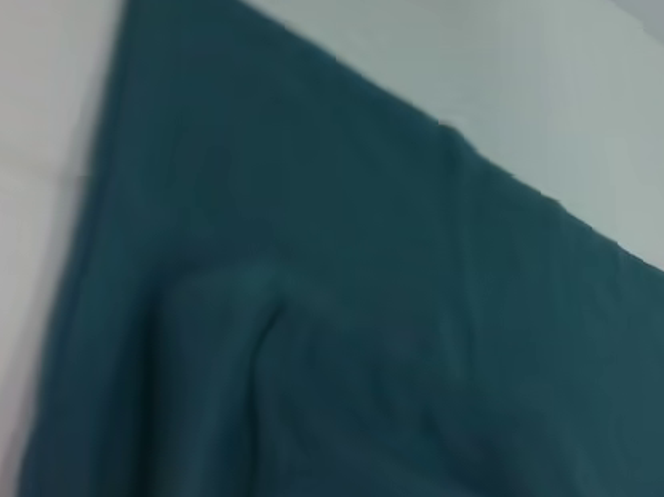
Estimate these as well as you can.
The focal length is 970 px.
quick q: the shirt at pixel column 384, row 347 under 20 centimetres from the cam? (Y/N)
N
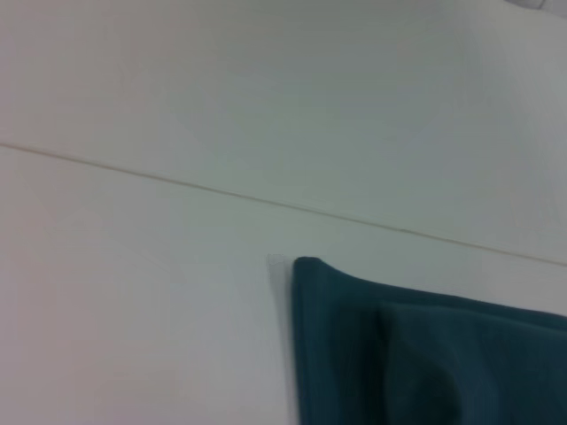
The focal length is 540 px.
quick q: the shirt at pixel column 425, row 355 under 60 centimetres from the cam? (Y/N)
Y
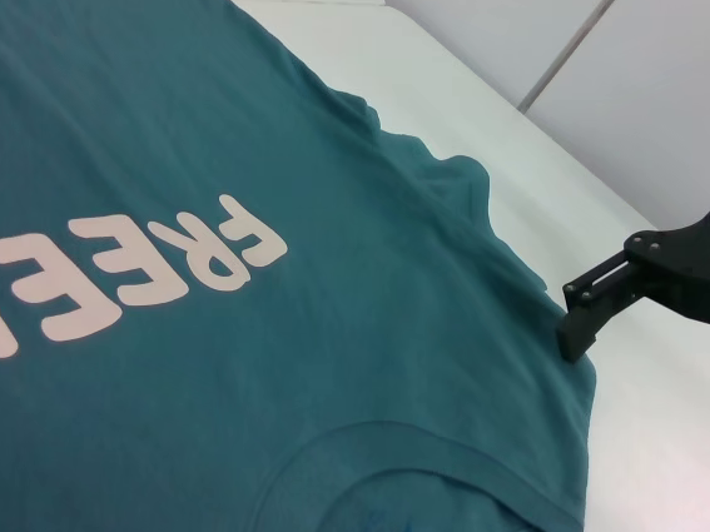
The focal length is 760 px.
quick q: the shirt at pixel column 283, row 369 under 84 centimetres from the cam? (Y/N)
Y
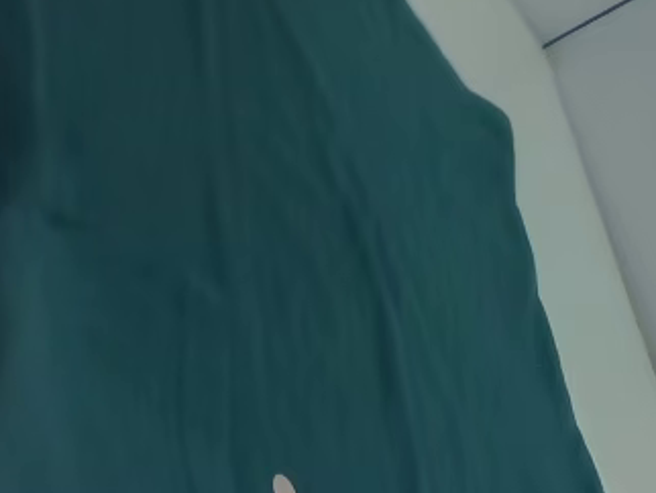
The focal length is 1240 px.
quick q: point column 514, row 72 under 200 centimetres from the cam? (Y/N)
Y
